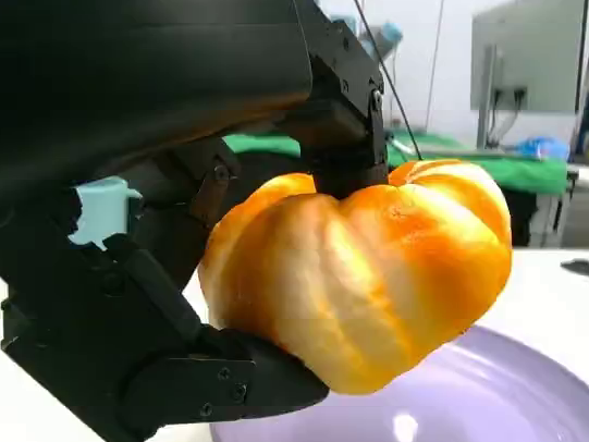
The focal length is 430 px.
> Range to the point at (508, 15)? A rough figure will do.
1.37 metres.
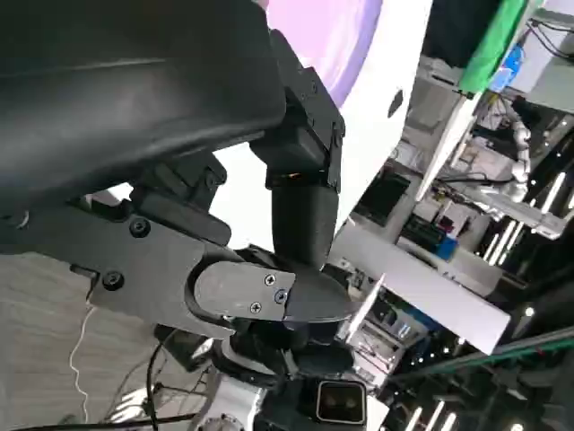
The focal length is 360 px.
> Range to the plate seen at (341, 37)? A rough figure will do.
0.36 metres.
